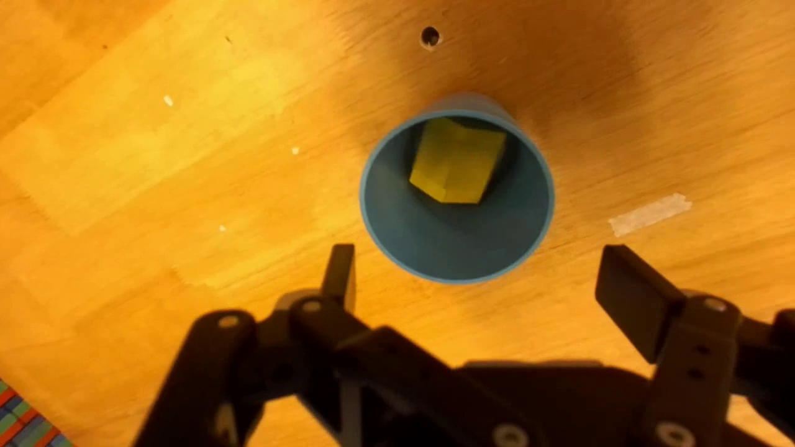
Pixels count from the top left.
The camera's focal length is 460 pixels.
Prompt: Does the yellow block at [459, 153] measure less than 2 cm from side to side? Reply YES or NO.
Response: NO

